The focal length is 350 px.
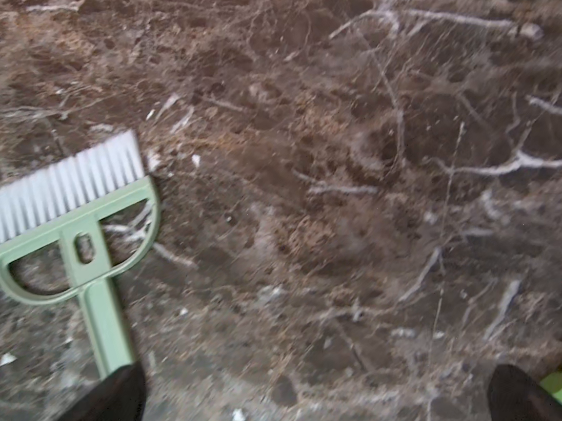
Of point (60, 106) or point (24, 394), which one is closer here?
point (24, 394)

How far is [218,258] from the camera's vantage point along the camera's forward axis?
0.24 meters

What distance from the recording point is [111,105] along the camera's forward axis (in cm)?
26.9

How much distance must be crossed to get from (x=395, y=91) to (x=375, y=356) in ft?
0.57

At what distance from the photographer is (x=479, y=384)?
8.13 inches

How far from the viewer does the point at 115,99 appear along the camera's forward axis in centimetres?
26.9

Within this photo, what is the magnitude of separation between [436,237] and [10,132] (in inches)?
12.34

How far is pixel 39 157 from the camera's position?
0.874 feet

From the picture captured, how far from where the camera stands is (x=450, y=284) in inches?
8.62

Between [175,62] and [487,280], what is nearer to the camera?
[487,280]

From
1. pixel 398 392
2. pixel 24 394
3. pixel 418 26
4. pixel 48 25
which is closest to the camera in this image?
pixel 398 392

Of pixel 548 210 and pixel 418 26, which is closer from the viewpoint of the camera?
pixel 548 210

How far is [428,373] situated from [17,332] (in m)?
0.26

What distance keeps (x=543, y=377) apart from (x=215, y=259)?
217mm

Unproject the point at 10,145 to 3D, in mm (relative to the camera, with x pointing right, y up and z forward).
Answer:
(-194, 45, 270)

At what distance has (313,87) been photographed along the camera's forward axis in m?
0.26

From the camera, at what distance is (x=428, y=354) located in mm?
213

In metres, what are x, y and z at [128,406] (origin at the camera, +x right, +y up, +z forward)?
(-0.036, -0.044, 0.091)

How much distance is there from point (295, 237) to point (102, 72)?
0.19m

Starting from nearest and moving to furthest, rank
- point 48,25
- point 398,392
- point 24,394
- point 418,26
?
point 398,392
point 24,394
point 418,26
point 48,25

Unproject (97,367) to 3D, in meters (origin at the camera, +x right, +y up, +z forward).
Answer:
(-0.112, -0.091, 0.234)

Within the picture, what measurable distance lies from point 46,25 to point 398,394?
0.36 metres

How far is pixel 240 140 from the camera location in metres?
0.25
